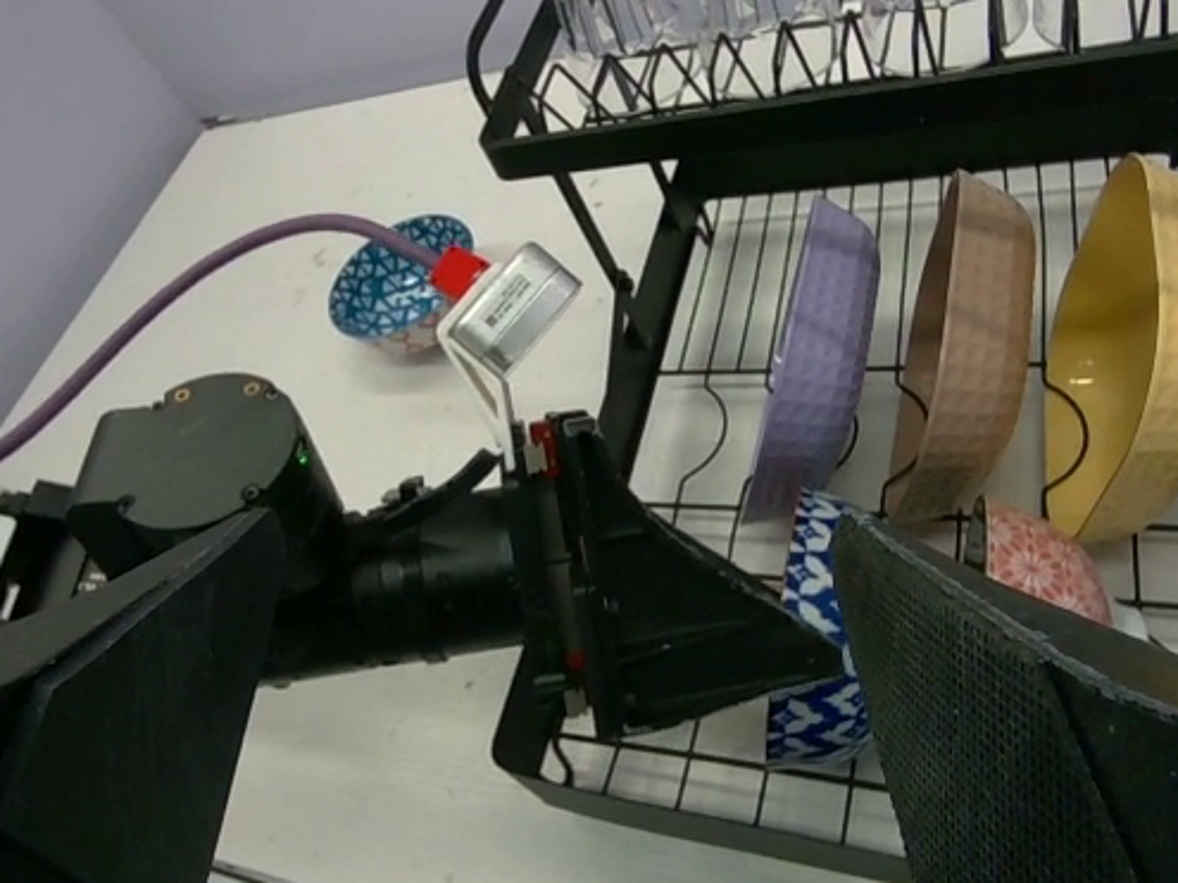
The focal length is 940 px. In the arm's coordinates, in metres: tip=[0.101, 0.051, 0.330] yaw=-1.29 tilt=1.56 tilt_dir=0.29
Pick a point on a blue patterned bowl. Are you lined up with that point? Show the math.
Blue patterned bowl: pixel (819, 724)
Going straight down, the gripper lands at: (850, 859)
Error right in the picture ≈ 0.005 m (as if seen from straight overhead; perspective puts the point's pixel left of the landing spot)
Error up in the picture ≈ 0.031 m
Picture right, in the arm's axes = (cos(yaw), sin(yaw)) = (cos(-1.29), sin(-1.29)) = (0.277, -0.961)
Picture up, in the arm's axes = (-sin(yaw), cos(yaw)) = (0.961, 0.277)
Move = error right * picture right + error up * picture up = 0.005 * (0.277, -0.961) + 0.031 * (0.961, 0.277) = (0.031, 0.004) m
Target = tip + move = (0.101, 0.051) + (0.031, 0.004) = (0.132, 0.055) m
Distance to move = sqrt(0.031^2 + 0.004^2) = 0.031 m
Lined up (within 0.02 m)? 0.031 >= 0.02, so no
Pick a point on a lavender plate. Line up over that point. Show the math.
Lavender plate: pixel (831, 308)
Going straight down, the gripper lands at: (850, 859)
Error right in the picture ≈ 0.043 m (as if seen from straight overhead; perspective puts the point's pixel left of the landing spot)
Error up in the picture ≈ 0.179 m
Picture right, in the arm's axes = (cos(yaw), sin(yaw)) = (cos(-1.29), sin(-1.29)) = (0.277, -0.961)
Picture up, in the arm's axes = (-sin(yaw), cos(yaw)) = (0.961, 0.277)
Move = error right * picture right + error up * picture up = 0.043 * (0.277, -0.961) + 0.179 * (0.961, 0.277) = (0.184, 0.008) m
Target = tip + move = (0.101, 0.051) + (0.184, 0.008) = (0.285, 0.059) m
Distance to move = sqrt(0.184^2 + 0.008^2) = 0.184 m
Lined up already (within 0.02 m)? 0.184 >= 0.02, so no
